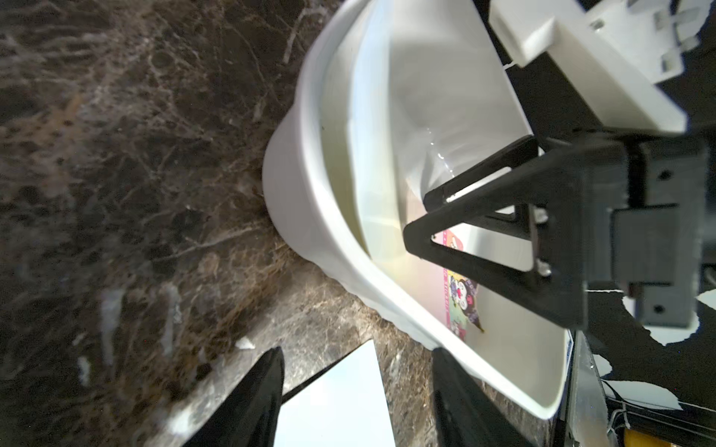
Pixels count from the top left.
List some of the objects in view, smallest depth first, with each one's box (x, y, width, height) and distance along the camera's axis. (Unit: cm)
1. white paper sheet: [274, 340, 121, 107], 13.9 cm
2. cartoon sticker sheet: [443, 230, 41, 111], 21.0 cm

